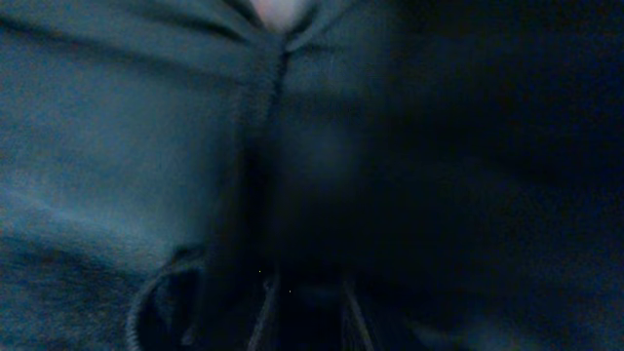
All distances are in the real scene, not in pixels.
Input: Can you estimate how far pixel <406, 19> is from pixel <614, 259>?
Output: 10.1 centimetres
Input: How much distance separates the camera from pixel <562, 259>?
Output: 10.0 centimetres
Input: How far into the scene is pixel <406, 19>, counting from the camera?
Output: 10.6 centimetres
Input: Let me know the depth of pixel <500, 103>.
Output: 10.5 centimetres
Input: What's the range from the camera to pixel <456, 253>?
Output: 10.3 centimetres
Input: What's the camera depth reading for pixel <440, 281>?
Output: 10.2 centimetres
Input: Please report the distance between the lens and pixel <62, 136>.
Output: 11.0 centimetres
